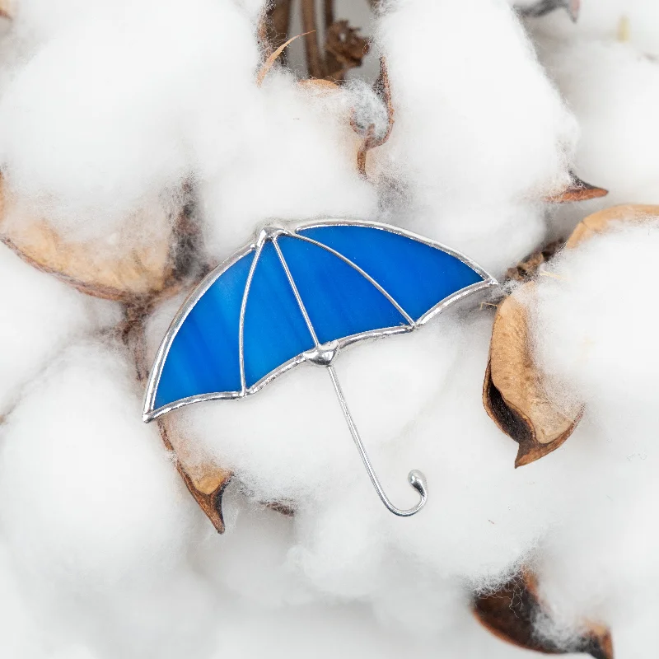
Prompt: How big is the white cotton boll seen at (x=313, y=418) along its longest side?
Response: 5.5 cm

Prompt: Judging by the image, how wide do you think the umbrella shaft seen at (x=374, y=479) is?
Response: 1.0 cm

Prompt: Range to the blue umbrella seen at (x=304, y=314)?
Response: 22.0 cm

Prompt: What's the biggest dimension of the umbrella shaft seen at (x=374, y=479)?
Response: 3.5 cm

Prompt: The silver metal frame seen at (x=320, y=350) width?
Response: 7.0 cm

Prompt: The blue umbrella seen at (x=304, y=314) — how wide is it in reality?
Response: 6.7 cm

